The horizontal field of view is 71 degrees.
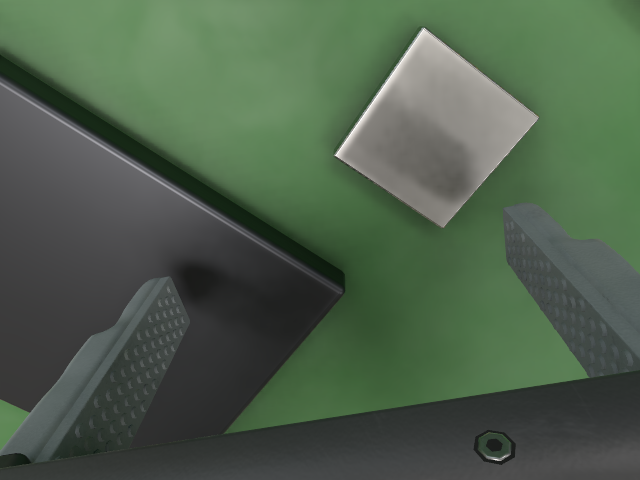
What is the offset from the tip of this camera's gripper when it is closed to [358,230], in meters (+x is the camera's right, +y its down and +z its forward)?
(0.010, -0.013, 0.026)

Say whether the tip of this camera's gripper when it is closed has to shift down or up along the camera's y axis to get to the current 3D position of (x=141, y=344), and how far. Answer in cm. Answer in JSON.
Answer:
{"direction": "down", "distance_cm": 2.0}

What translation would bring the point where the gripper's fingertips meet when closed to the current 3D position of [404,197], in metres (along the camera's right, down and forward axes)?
(0.026, -0.025, 0.011)

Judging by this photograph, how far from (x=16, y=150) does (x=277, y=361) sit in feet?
0.40

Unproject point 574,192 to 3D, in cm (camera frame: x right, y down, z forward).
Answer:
(9.5, -1.8, 16.9)

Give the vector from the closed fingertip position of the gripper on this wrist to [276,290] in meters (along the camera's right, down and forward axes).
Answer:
(-0.022, 0.010, 0.021)

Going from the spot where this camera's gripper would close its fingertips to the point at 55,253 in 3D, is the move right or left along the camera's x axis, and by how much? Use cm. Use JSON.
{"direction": "left", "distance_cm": 10.4}

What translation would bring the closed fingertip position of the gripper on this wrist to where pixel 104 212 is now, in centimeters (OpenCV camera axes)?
(-8.2, -1.9, 0.9)

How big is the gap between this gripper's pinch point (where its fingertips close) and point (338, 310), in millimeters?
48

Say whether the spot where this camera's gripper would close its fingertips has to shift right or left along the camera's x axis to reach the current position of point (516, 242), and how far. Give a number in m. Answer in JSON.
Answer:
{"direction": "right", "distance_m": 0.053}

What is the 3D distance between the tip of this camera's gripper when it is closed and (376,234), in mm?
34

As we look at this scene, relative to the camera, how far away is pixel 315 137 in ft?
0.54

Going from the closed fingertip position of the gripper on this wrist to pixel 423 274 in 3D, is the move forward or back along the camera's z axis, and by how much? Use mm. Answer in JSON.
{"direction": "forward", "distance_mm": 34}

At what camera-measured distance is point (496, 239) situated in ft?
0.58

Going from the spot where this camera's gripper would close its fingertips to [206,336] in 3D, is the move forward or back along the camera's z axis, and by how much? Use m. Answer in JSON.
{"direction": "forward", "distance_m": 0.032}

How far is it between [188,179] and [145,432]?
124mm

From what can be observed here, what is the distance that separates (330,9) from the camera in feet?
0.48

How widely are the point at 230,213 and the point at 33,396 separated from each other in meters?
0.13

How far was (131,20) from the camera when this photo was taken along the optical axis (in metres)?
0.15

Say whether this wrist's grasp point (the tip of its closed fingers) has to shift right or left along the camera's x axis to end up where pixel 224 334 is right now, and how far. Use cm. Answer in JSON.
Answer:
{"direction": "left", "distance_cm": 4.4}
